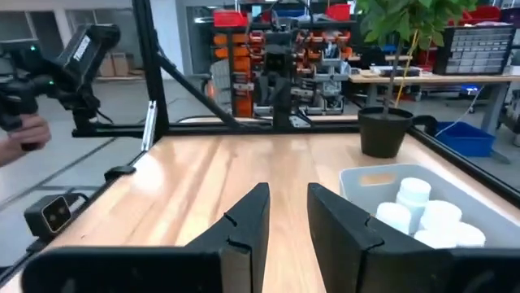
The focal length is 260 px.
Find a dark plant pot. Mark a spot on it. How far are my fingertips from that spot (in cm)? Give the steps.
Where the fingertips would meet: pixel (285, 192), depth: about 10.9 cm
Dark plant pot: pixel (383, 131), depth: about 57.2 cm
Forward = object depth - fingertip depth = 57.2 - 10.9 = 46.3 cm
Right of the fingertips: about 25.9 cm
Down from the fingertips: about -5.4 cm
Distance = sqrt(forward^2 + right^2 + down^2) = sqrt(46.3^2 + 25.9^2 + (-5.4)^2) = 53.3 cm
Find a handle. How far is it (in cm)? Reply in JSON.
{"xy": [426, 120], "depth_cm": 75.9}
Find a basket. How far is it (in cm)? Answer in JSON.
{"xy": [466, 138], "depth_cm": 239.3}
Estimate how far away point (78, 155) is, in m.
2.810
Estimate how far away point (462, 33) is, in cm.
213.3
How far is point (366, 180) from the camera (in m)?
0.447
